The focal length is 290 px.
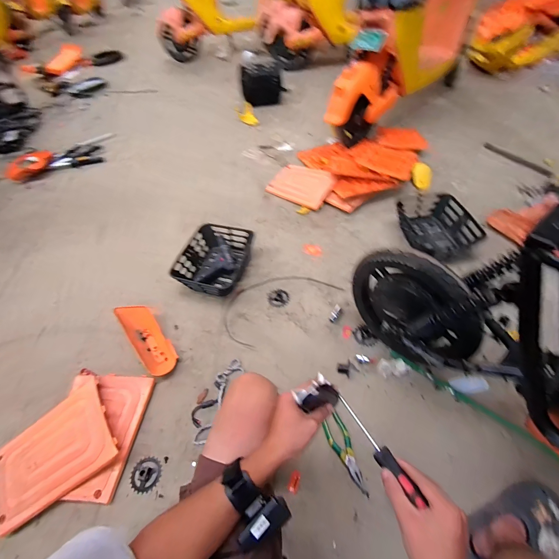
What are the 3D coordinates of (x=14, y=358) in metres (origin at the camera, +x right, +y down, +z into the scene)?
(-0.994, 0.297, 1.099)

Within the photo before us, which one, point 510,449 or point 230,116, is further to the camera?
point 230,116

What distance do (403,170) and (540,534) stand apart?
139.2 centimetres

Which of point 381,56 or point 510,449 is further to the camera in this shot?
point 381,56

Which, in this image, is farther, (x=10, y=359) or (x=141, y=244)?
(x=141, y=244)

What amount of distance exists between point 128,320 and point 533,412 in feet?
3.98

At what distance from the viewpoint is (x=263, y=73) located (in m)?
2.24

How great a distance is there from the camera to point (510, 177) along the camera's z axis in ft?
5.22

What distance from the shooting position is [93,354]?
107.2 centimetres

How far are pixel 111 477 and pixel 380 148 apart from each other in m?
1.85

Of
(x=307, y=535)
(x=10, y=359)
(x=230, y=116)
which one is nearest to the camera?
(x=307, y=535)

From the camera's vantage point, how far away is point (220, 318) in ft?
3.77

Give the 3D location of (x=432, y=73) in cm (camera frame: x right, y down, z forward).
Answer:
(106.6, -143.9, 204.9)

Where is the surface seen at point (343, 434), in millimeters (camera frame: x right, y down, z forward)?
(185, 448, 846)

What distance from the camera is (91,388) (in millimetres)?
925

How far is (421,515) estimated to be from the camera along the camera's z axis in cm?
36.6

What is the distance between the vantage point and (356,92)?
1.48 m

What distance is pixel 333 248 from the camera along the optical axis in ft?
4.29

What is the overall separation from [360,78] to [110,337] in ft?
5.39

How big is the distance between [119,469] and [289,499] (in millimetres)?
487

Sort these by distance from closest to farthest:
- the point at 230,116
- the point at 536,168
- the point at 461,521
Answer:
1. the point at 461,521
2. the point at 536,168
3. the point at 230,116

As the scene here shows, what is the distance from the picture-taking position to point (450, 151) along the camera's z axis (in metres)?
1.89

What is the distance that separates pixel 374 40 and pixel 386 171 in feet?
2.10
